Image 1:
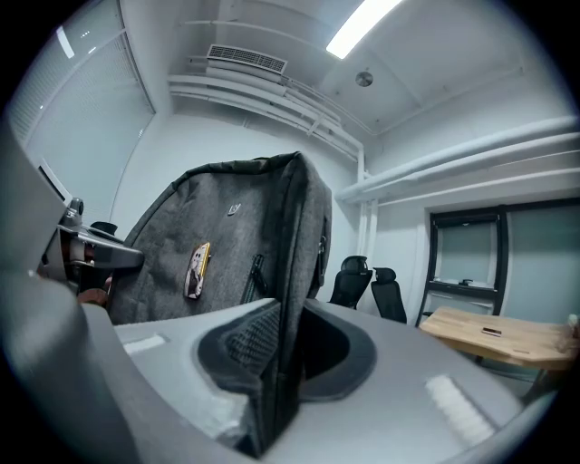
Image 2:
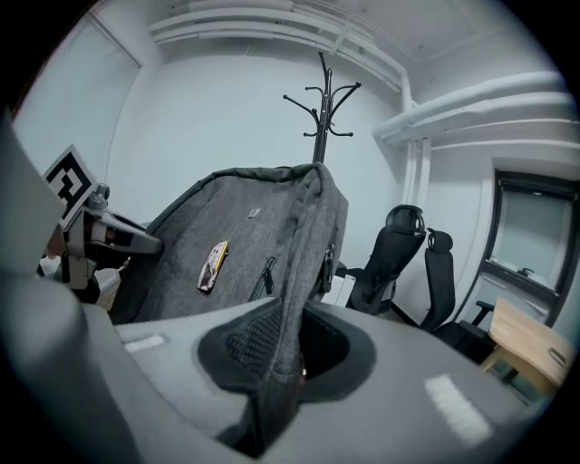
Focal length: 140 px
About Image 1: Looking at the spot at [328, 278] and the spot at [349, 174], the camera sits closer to the spot at [328, 278].
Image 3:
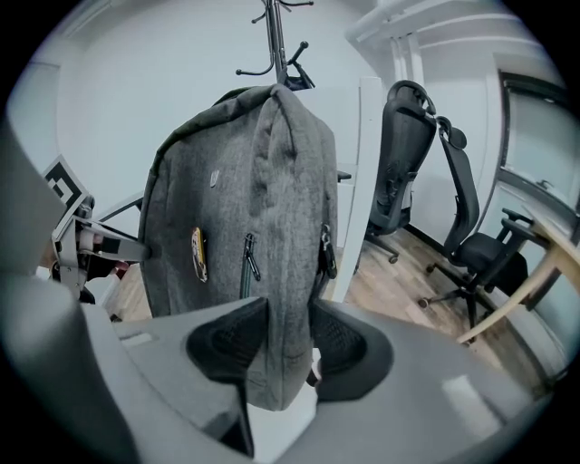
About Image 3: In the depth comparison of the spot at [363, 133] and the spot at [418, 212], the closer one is the spot at [363, 133].
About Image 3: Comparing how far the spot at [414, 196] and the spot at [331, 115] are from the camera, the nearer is the spot at [331, 115].
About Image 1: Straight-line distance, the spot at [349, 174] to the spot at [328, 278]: 1.88 metres.
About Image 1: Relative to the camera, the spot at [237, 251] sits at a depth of 0.15 metres.
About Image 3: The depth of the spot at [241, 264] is 0.14 metres.
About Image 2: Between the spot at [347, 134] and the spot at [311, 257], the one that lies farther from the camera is the spot at [347, 134].
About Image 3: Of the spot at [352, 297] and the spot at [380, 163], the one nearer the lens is the spot at [380, 163].
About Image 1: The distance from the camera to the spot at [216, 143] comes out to 1.46 metres.
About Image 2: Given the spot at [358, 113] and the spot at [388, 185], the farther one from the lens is the spot at [388, 185].
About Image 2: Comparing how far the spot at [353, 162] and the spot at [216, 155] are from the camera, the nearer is the spot at [216, 155].
